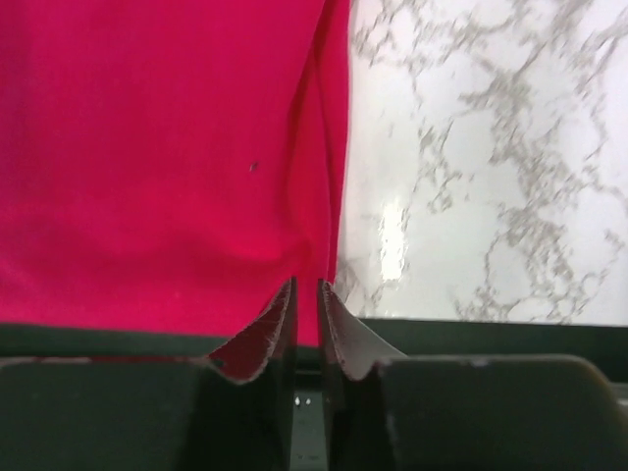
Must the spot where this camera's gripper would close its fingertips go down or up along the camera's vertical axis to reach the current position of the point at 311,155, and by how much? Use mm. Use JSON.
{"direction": "up", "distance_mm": 60}

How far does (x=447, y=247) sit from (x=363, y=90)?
0.294ft

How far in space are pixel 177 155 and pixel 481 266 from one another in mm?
162

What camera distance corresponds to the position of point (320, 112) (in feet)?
0.613

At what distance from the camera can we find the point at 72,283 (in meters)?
0.193

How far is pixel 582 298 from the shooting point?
0.194 m

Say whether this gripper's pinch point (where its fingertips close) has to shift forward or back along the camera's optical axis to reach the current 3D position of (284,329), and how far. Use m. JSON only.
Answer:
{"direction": "back", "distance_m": 0.052}

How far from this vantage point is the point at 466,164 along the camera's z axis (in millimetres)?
191

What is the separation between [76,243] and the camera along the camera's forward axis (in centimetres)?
19.2

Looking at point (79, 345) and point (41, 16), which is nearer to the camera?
point (41, 16)

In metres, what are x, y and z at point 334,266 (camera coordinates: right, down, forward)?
(0.011, 0.015, 0.193)

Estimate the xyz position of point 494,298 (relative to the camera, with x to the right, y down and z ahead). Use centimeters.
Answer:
(9.4, 3.2, 19.6)

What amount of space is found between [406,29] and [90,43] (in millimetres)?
155

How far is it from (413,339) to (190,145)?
0.150 metres

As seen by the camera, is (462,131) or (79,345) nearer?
(462,131)

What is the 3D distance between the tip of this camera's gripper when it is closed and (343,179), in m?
0.067

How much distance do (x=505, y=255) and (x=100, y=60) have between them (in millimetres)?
224

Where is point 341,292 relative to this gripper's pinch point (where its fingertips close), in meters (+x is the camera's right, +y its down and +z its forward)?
(0.017, 0.009, 0.050)

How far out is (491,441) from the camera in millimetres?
30

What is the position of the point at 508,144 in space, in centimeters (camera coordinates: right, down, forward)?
(9.8, -4.5, 18.9)

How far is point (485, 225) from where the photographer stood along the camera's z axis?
7.60 inches

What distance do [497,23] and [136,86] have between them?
178 mm

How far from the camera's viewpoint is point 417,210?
19.4 centimetres

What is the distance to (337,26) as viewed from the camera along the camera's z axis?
0.605ft
